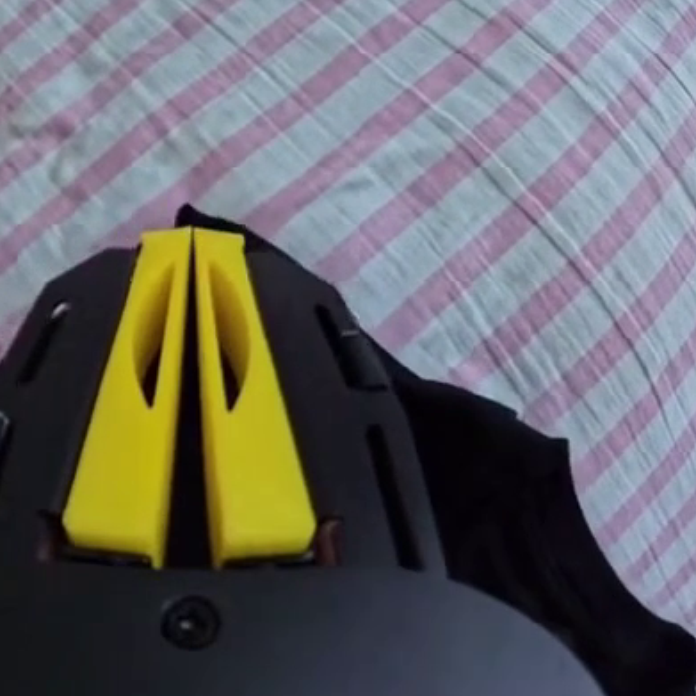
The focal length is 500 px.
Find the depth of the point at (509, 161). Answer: 27.6 centimeters
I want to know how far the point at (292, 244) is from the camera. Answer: 26.4 centimeters
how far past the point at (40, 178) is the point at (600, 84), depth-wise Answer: 3.8 centimeters
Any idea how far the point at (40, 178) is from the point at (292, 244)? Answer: 16.1 centimeters
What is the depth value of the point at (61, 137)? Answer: 24.6 centimeters
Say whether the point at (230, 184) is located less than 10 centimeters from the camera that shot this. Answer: no
